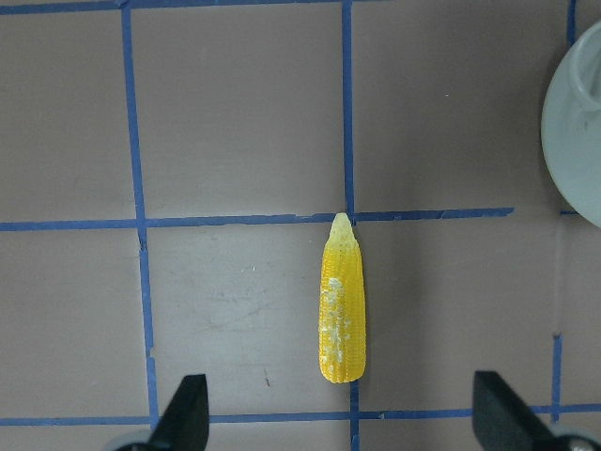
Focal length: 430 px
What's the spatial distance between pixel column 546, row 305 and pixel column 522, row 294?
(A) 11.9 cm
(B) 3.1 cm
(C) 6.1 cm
(B)
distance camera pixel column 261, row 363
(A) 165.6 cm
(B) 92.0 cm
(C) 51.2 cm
(C)
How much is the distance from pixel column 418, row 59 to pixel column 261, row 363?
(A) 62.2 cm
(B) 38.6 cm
(B)
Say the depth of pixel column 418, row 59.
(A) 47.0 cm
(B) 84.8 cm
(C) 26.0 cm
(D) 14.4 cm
(A)
